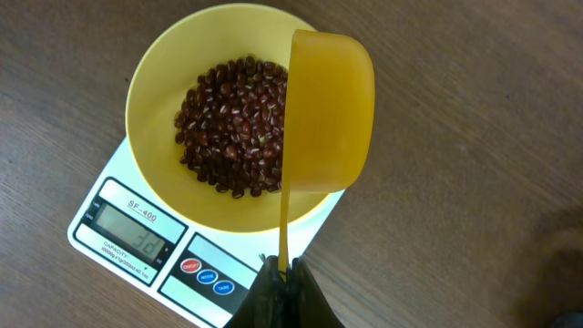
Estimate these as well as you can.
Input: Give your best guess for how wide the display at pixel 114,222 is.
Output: ~17 millimeters
